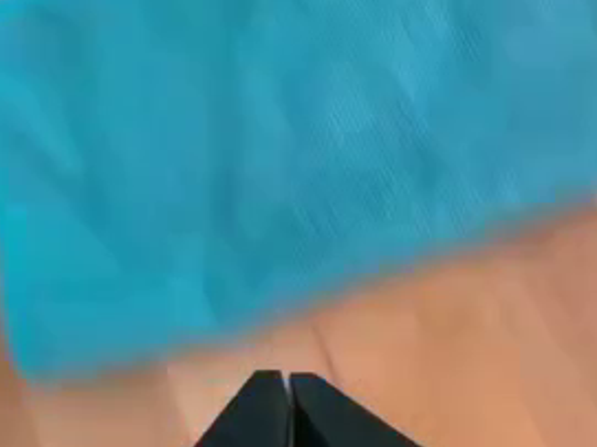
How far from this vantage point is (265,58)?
0.23 meters

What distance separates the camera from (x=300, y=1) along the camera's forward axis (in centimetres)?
24.0

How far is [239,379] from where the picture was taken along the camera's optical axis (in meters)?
0.21

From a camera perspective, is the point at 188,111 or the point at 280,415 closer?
the point at 280,415

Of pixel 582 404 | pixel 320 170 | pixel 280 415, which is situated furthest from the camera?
pixel 320 170

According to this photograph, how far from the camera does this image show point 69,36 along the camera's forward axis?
245mm

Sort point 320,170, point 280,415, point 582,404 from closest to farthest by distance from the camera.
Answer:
point 280,415 < point 582,404 < point 320,170

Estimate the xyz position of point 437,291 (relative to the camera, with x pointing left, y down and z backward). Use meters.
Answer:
(-0.039, 0.020, -0.209)

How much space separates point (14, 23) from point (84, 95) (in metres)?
0.04

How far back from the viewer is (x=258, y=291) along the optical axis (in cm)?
21.0

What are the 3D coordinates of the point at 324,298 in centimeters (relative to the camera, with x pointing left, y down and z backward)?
(-0.7, 2.2, -21.1)

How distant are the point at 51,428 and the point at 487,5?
186 mm

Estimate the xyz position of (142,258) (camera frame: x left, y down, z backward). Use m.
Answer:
(0.047, 0.011, -0.213)

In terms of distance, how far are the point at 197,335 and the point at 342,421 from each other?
128 mm

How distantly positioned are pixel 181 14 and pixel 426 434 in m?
0.15

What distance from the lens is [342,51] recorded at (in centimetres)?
23.2

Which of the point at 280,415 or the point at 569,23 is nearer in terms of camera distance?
the point at 280,415

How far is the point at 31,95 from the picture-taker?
23.9 centimetres

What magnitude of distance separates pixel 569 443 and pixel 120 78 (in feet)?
0.57

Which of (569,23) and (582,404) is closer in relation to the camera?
(582,404)

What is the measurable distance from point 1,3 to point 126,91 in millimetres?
62

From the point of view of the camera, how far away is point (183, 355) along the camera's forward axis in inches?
8.27

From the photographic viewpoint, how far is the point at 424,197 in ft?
0.70
